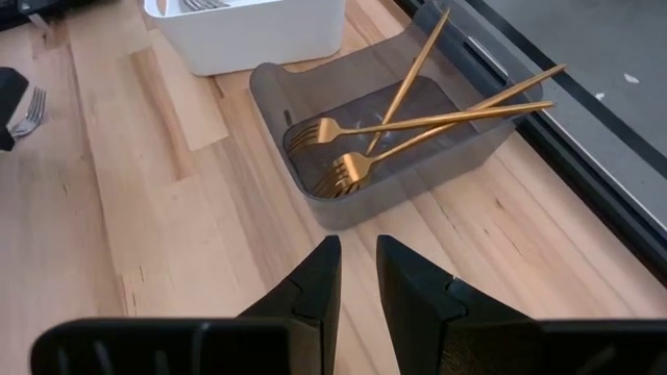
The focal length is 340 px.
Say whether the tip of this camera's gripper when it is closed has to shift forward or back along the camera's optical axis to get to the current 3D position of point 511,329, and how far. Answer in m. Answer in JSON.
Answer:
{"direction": "back", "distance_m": 0.065}

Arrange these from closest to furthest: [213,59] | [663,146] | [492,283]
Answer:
[492,283], [213,59], [663,146]

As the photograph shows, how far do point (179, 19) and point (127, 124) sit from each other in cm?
12.6

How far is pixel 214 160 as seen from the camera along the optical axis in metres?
0.331

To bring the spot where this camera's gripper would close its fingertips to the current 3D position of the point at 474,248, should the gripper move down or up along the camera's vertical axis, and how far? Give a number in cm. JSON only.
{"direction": "down", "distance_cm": 2.9}

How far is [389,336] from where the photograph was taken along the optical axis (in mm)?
252

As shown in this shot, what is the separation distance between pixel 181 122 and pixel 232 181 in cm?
9.7

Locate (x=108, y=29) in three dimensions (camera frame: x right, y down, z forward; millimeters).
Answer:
(-285, -207, 430)

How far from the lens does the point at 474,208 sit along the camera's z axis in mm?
293

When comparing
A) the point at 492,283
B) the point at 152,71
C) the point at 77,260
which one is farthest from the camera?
the point at 152,71

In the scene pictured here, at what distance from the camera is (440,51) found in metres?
0.324

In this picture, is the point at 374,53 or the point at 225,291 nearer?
the point at 225,291

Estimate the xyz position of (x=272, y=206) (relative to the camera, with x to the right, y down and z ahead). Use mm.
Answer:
(-53, 15, 305)

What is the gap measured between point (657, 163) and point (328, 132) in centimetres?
146.9

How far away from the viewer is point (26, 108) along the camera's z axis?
376mm

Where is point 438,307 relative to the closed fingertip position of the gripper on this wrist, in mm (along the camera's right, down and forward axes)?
(10, 4, -43)

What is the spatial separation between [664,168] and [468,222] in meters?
1.383

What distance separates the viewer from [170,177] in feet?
1.067

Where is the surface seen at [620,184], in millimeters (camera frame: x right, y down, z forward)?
(233, -5, 270)

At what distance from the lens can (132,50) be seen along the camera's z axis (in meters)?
0.410

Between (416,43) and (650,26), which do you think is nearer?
(416,43)

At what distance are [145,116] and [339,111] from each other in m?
0.209

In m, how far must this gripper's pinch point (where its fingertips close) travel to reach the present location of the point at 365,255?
0.176

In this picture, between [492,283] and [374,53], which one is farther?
[374,53]

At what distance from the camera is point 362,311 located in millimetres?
261

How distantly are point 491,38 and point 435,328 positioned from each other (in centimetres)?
27.9

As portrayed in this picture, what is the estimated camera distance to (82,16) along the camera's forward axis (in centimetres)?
44.5
